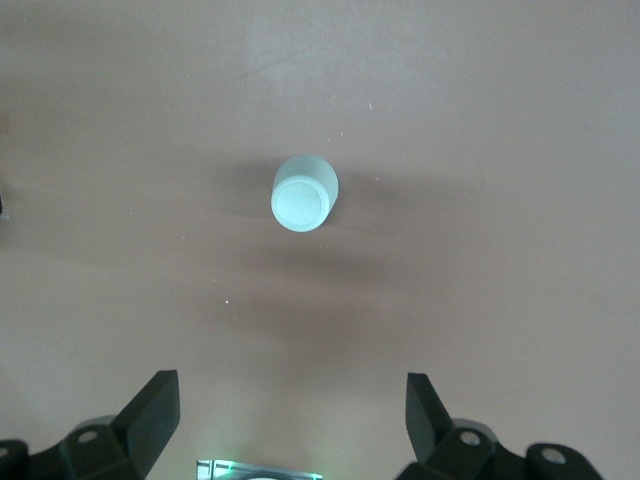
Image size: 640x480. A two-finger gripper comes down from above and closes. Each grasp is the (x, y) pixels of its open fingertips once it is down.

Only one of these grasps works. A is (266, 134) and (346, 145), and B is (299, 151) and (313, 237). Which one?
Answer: B

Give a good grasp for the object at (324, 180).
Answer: [[267, 180], [340, 205]]

